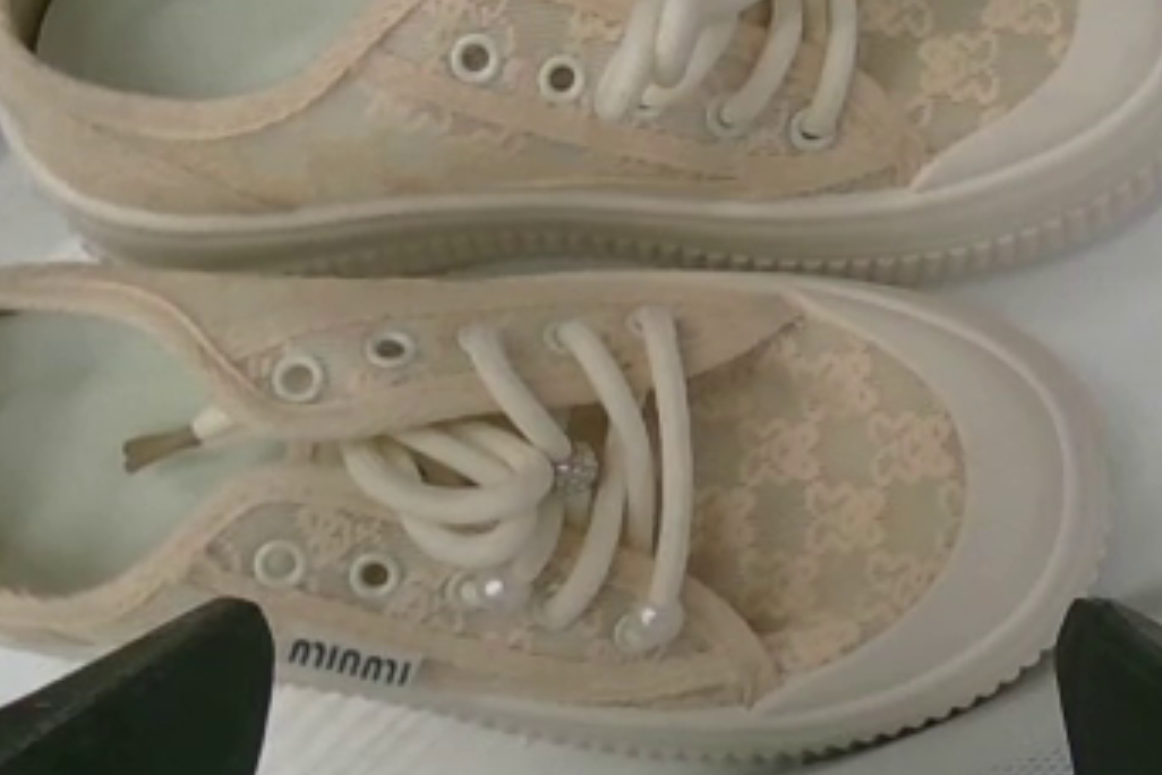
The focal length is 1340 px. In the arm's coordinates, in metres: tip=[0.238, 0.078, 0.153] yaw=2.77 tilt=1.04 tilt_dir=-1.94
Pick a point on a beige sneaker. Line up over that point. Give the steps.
Beige sneaker: at (674, 514)
Going straight down, the gripper lands at: (666, 658)
Offset right in the picture ≈ 0.002 m
Offset up in the picture ≈ 0.023 m
Picture right, in the arm's axes = (cos(yaw), sin(yaw)) = (cos(2.77), sin(2.77)) = (-0.932, 0.363)
Picture up, in the arm's axes = (-sin(yaw), cos(yaw)) = (-0.363, -0.932)
Move = offset right × picture right + offset up × picture up = 0.002 × (-0.932, 0.363) + 0.023 × (-0.363, -0.932) = (-0.010, -0.021) m
Target = tip + move = (0.238, 0.078) + (-0.010, -0.021) = (0.228, 0.057) m
Distance to move = √((-0.010)² + (-0.021)²) = 0.023 m
Lined up to begin with (within 0.02 m)? 0.023 ≥ 0.02, so no
